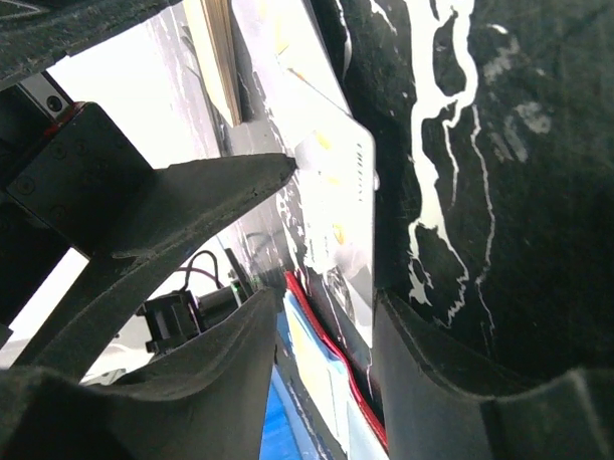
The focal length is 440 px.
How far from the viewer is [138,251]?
0.530 ft

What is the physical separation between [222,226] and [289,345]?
279 millimetres

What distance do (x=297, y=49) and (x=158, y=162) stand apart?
716 millimetres

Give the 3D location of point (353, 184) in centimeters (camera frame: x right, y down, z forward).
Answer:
(1.3, -1.3, 12.3)

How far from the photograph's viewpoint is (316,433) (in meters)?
0.45

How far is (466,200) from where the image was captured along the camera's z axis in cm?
9.0

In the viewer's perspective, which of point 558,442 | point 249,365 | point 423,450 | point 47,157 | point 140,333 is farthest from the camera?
point 140,333

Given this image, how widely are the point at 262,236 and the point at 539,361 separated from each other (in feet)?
0.85

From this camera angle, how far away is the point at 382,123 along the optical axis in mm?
112

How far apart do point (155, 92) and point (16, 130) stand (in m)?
0.61

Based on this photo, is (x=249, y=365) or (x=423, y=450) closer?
(x=423, y=450)

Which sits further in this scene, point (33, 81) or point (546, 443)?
point (33, 81)

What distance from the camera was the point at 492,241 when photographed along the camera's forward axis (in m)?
0.09

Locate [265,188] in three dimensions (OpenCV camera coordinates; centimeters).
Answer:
(-1.5, -1.5, 15.8)

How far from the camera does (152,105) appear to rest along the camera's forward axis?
0.74m

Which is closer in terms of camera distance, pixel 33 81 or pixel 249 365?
pixel 249 365

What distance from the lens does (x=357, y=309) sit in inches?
6.85

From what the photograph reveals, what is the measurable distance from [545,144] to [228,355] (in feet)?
0.23

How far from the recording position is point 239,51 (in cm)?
21.6

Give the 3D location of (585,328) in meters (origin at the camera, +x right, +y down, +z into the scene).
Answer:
(0.048, 0.017, 0.071)

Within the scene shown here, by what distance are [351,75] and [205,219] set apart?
0.243 feet

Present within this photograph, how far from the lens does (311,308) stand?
0.870 ft

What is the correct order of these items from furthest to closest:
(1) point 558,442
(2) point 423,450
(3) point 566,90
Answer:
(2) point 423,450
(3) point 566,90
(1) point 558,442
